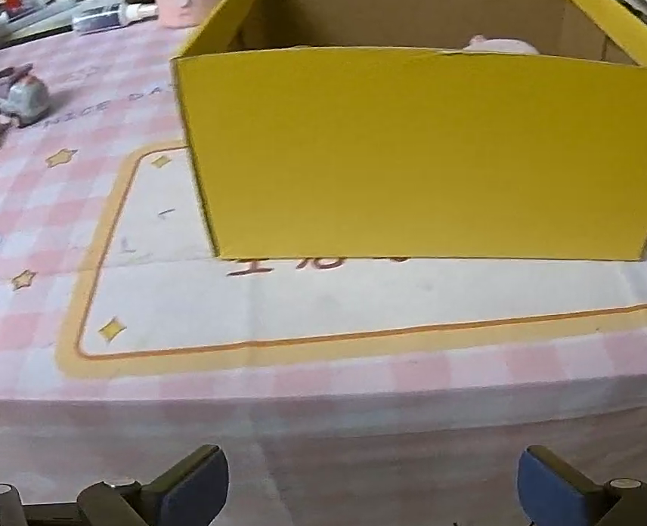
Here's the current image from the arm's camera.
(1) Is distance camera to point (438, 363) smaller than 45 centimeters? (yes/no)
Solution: yes
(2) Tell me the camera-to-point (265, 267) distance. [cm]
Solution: 31.0 centimeters
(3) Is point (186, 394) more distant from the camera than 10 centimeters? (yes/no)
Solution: yes
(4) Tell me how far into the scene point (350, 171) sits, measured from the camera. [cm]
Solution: 27.0 centimeters
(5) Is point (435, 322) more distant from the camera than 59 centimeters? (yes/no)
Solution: no
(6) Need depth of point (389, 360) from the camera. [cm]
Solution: 25.9 centimeters
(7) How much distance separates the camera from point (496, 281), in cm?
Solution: 29.2 centimeters
